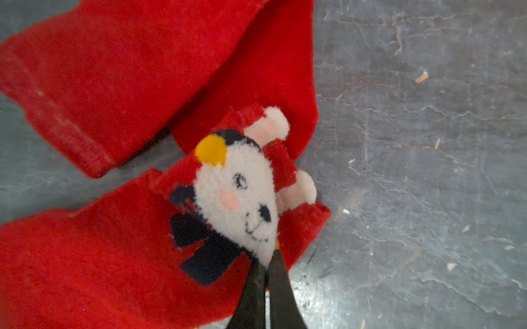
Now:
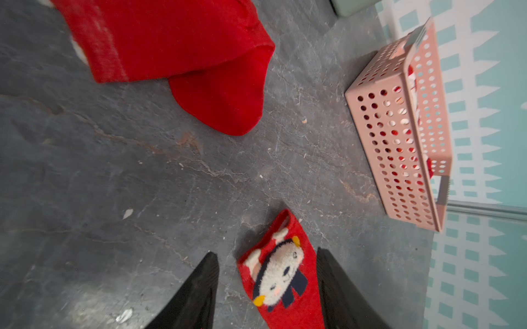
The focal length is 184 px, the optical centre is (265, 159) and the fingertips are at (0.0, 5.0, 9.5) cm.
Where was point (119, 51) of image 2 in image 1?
[92, 136]
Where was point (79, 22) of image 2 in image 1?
[47, 128]
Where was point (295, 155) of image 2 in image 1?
[412, 151]
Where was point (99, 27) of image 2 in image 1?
[62, 122]
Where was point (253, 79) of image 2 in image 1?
[290, 57]
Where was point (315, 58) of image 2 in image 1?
out of view
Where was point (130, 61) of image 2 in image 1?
[108, 142]
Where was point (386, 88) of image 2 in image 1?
out of view
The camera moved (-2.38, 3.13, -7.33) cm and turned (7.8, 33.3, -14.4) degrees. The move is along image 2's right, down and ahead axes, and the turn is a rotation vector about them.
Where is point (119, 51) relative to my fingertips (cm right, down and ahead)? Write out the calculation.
Same point in image 1: (92, 136)
Lens distortion: small
With the camera's turn undone = (92, 136) rotated by (-7.8, -33.3, 14.4) degrees = (-397, -5)
Disparity in x = -397 - 119 = -516 px
Pixels from centre = -397 - 265 = -662 px
Depth = (focal length * move right - pixels from centre * move ahead) / disparity = (184 * (-2.38) - (-662) * (-7.33)) / (-516) = (-437.92 - 4852.46) / (-516) = -5290.38 / (-516) = 10.3 cm
Right of the camera ~ -8.2 cm
Down from the camera ~ -5.7 cm
Offset = (right, down, depth) - fingertips = (-8.2, -5.7, 10.3) - (0.0, 5.0, 9.5) = (-8.2, -10.7, 0.8) cm
Between the fingers? no
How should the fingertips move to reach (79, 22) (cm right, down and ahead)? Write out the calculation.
Same point in image 1: (47, 128)
Lens distortion: small
With the camera's turn undone = (47, 128) rotated by (-7.8, -33.3, 14.4) degrees = (-873, -170)
Disparity in x = -873 - 79 = -952 px
Pixels from centre = -873 - 265 = -1138 px
Depth = (focal length * move right - pixels from centre * move ahead) / disparity = (184 * (-2.38) - (-1138) * (-7.33)) / (-952) = (-437.92 - 8341.54) / (-952) = -8779.46 / (-952) = 9.2 cm
Right of the camera ~ -9.4 cm
Down from the camera ~ -6.5 cm
Offset = (right, down, depth) - fingertips = (-9.4, -6.5, 9.2) - (0.0, 5.0, 9.5) = (-9.4, -11.5, -0.3) cm
Between the fingers? no
